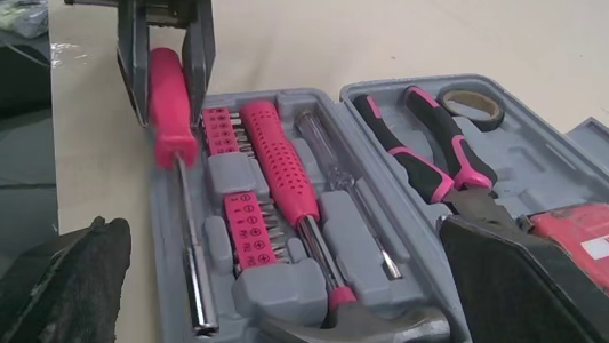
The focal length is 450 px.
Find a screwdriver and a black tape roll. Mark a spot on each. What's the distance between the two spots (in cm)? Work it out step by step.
Screwdriver: at (176, 145), depth ≈ 21.8 cm
Black tape roll: at (482, 102), depth ≈ 31.7 cm
Offset in the image plane ≈ 20.1 cm
Depth offset = 31.7 - 21.8 = 9.9 cm
Distance = √(offset in the image plane² + depth offset²) = √(20.1² + 9.9²) = 22.4 cm
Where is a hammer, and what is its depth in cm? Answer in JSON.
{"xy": [355, 342], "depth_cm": 17.3}
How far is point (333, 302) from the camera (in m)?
0.190
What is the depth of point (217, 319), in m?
0.167
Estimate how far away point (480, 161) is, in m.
0.254
